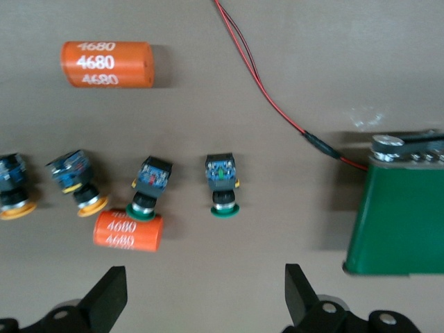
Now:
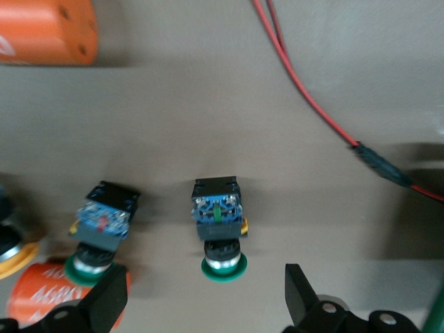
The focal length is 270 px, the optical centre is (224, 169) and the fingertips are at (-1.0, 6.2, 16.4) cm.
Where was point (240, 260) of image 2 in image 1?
[235, 206]
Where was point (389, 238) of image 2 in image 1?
[331, 195]
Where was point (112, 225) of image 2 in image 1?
[158, 181]
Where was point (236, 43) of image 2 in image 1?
[231, 74]
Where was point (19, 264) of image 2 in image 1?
[98, 207]
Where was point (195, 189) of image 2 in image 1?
[207, 160]
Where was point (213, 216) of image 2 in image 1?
[218, 175]
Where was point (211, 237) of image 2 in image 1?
[217, 188]
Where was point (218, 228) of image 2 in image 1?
[221, 183]
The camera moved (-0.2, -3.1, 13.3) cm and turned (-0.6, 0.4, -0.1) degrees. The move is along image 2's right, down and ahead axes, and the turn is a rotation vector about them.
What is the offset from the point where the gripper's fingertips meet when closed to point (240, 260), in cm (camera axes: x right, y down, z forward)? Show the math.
Match in image 1: (235, 206)
Lens distortion: small
Corrected for the turn = (235, 206) rotated by (0.6, -0.4, 0.1) degrees = (233, 203)
Shift in y = 203 − 260 = -57 px
Pixels from centre = 203 − 169 = 34 px
Depth = (focal length × move down − pixels from centre × move ahead) / shift = (270 × (-3.1) − 34 × 13.3) / (-57) = (-837 − 452.2) / (-57) = -1289.2 / (-57) = 22.6 cm
Right of the camera = (x − centre x) × depth / focal length = (240 − 224) × 22.6 / 270 = 1.3 cm
Down from the camera = (y − centre y) × depth / focal length = (260 − 169) × 22.6 / 270 = 7.6 cm
Offset = (right, down, depth) − fingertips = (1.3, 7.6, 22.6) − (-1.0, 6.2, 16.4) = (2.3, 1.4, 6.2) cm
Between the fingers? no
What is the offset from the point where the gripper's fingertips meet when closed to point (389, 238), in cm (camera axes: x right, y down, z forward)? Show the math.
Match in image 1: (331, 195)
Lens distortion: small
Corrected for the turn = (331, 195) rotated by (0.6, -0.4, 0.1) degrees = (329, 192)
Shift in x = 329 − 389 = -60 px
Pixels from centre = 329 − 224 = 105 px
Depth = (focal length × move right − pixels from centre × move ahead) / shift = (270 × (-0.2) − 105 × 13.3) / (-60) = (-54 − 1396.5) / (-60) = -1450.5 / (-60) = 24.2 cm
Right of the camera ≈ 15.0 cm
Down from the camera ≈ 6.3 cm
Offset = (right, down, depth) − fingertips = (15.0, 6.3, 24.2) − (-1.0, 6.2, 16.4) = (16.0, 0.1, 7.8) cm
Between the fingers? no
